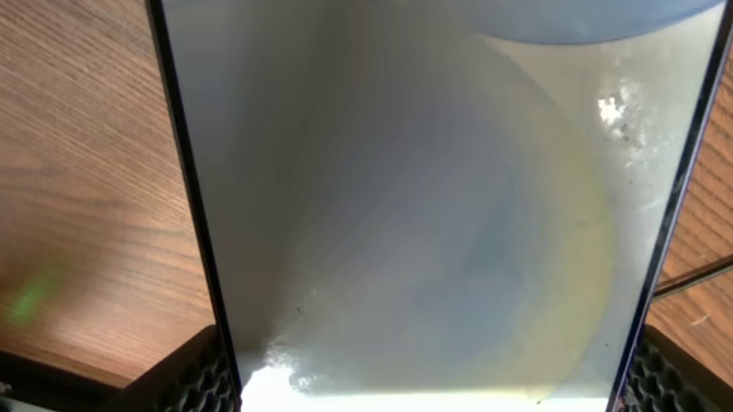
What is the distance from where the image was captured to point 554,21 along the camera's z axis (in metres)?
0.060

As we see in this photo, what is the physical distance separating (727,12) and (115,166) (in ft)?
0.794

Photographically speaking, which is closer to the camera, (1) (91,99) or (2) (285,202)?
(2) (285,202)

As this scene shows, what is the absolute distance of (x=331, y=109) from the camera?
68 mm

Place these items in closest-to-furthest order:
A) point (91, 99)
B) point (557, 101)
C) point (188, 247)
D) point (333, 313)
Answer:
point (557, 101) → point (333, 313) → point (91, 99) → point (188, 247)

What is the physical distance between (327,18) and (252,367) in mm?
64

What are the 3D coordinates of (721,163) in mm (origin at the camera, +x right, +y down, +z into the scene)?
(157, -19, 200)

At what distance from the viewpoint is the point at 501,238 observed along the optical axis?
0.076 m

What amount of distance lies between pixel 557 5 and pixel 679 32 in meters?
0.017

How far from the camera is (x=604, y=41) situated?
0.197 ft

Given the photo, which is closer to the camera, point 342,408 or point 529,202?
point 529,202

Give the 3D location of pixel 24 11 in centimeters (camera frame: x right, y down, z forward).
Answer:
(-12.4, -7.1, 18.6)

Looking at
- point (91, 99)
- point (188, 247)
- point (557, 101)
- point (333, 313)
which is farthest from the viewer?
point (188, 247)

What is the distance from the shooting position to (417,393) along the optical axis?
9.4cm

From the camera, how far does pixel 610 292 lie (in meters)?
0.080

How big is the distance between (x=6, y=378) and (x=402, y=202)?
0.400 meters

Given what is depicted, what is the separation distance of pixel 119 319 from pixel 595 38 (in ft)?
1.129

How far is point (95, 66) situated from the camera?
0.199 m

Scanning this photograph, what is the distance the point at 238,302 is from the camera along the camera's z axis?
86mm

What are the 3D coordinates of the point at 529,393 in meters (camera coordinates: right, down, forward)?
(0.031, 0.036, 0.092)

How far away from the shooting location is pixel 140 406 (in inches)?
2.67

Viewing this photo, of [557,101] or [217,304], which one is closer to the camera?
[557,101]
